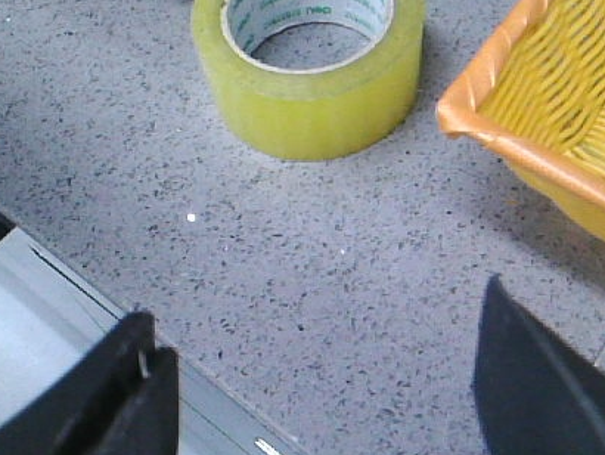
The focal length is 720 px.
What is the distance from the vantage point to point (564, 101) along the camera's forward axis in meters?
0.31

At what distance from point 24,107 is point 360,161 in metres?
0.18

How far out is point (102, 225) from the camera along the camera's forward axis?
34.4 centimetres

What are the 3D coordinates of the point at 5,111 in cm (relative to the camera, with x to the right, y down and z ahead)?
(-15.7, -6.1, 38.3)

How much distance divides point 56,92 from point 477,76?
0.761 ft

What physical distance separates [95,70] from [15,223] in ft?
0.32

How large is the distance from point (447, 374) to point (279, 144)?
0.13 metres

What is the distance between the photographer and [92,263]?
0.33 metres

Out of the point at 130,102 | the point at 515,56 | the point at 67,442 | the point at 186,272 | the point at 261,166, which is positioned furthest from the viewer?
the point at 130,102

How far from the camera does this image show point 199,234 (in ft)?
1.11

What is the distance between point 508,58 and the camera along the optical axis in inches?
10.83

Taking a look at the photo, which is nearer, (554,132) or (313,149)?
(554,132)

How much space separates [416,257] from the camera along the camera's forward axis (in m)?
0.32

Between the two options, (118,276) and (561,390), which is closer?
(561,390)

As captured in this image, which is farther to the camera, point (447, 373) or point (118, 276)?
point (118, 276)

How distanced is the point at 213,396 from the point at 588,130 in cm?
19.9

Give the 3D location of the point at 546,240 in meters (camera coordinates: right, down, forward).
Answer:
(0.107, 0.005, 0.320)

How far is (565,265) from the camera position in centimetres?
31.4

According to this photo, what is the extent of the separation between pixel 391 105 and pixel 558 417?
0.27m

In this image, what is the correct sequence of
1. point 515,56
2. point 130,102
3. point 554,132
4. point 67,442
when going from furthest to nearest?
point 130,102
point 554,132
point 515,56
point 67,442

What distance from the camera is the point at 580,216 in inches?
10.71

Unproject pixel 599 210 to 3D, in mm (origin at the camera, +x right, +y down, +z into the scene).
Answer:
(98, -6, 240)

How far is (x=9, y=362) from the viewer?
125.2cm
